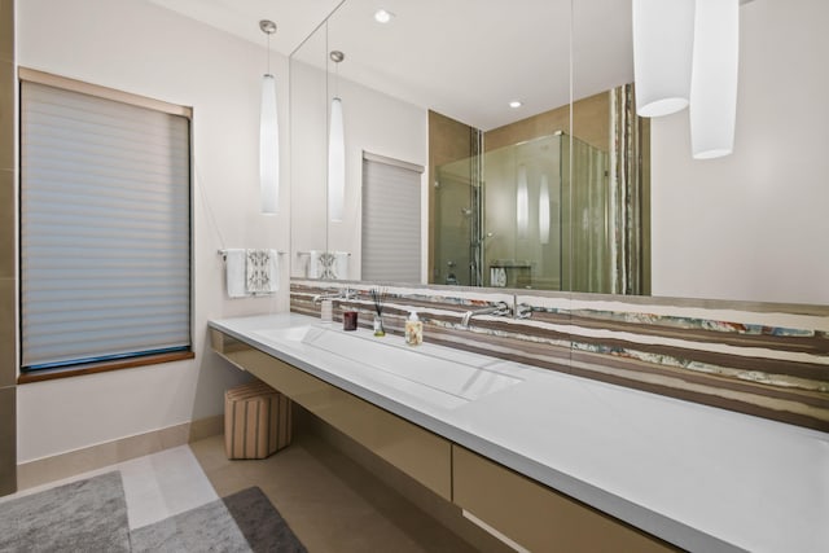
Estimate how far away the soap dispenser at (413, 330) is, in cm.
158.1
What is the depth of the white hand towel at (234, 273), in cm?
238.3
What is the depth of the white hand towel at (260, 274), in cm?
248.8
